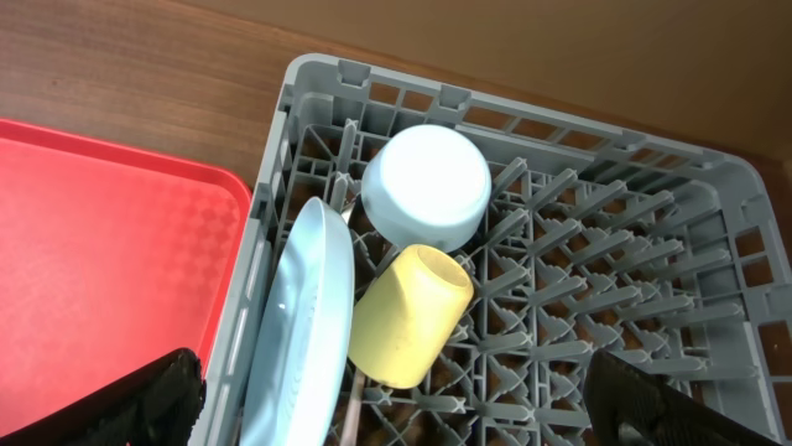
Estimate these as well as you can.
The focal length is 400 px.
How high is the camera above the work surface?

Around 37.6 centimetres.

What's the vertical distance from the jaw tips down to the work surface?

Around 27.7 centimetres.

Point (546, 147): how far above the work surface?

Around 5.8 centimetres.

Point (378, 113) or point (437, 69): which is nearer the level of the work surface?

Point (437, 69).

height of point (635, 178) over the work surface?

Around 4.3 centimetres.

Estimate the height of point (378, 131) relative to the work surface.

Around 2.6 centimetres.

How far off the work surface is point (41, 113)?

Around 0.0 centimetres.

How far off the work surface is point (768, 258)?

Around 8.8 centimetres.

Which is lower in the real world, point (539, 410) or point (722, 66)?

Point (539, 410).

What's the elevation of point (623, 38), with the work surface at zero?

Around 10.6 centimetres.

